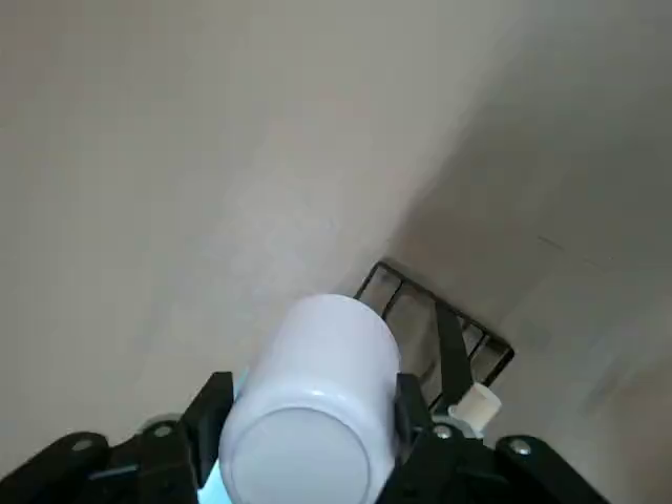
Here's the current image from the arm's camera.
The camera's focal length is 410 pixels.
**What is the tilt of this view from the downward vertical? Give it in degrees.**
13

